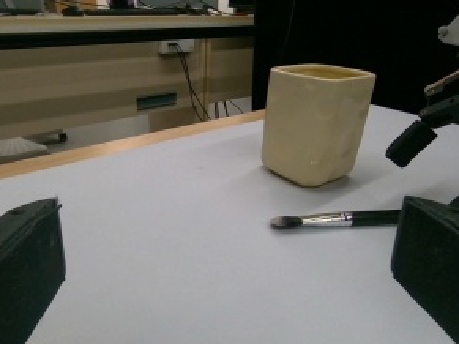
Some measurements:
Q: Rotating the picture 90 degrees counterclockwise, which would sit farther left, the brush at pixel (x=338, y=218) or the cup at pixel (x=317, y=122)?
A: the cup
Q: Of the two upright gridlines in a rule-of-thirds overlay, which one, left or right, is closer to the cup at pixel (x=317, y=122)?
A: right
